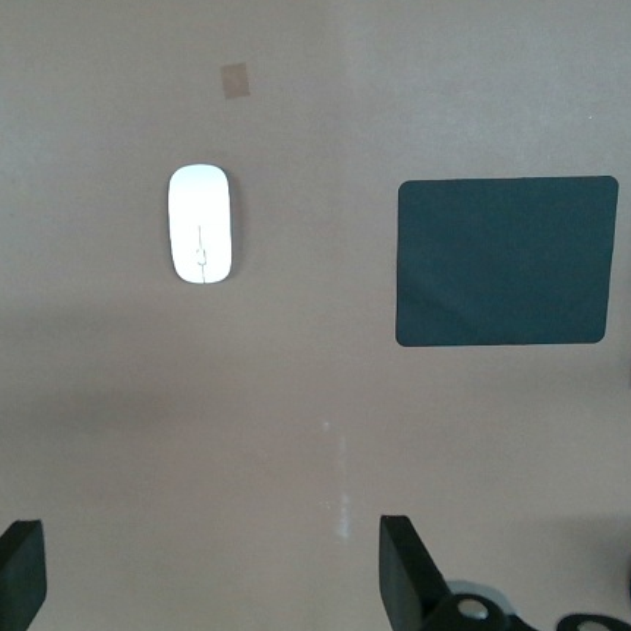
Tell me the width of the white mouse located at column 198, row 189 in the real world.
5.7 cm.

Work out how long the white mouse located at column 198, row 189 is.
11.2 cm.

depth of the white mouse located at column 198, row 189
53.4 cm.

